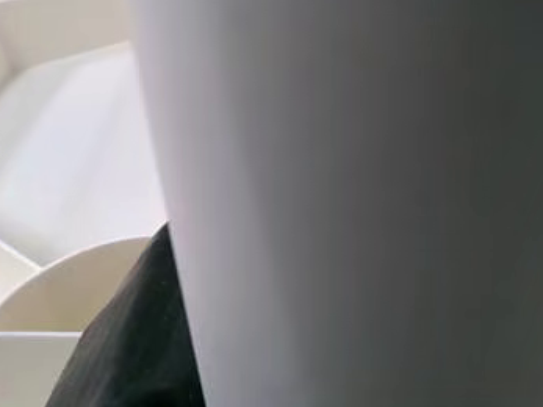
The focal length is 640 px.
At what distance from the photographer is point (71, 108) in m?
0.257

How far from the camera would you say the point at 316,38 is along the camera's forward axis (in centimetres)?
4.4

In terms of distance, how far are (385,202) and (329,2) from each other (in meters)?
0.016

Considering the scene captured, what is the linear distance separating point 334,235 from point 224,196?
0.010 meters

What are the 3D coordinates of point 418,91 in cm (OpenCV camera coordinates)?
(1.0, -0.8, 4.3)

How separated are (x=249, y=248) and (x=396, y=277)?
1.3cm

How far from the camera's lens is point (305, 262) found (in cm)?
5.5

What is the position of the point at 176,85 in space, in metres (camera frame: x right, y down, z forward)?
(-0.008, -0.010, 0.054)

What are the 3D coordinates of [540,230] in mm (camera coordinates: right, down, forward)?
(22, 2, 49)

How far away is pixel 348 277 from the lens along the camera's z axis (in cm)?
5.5

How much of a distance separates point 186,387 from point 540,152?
3.9cm

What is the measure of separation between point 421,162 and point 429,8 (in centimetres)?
1.2

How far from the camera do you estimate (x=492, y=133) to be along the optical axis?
44 millimetres

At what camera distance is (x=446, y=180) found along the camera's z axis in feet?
0.155

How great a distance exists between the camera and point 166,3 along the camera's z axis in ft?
0.165

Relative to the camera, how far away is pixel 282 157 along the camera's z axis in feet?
0.164

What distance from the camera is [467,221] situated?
0.161 ft
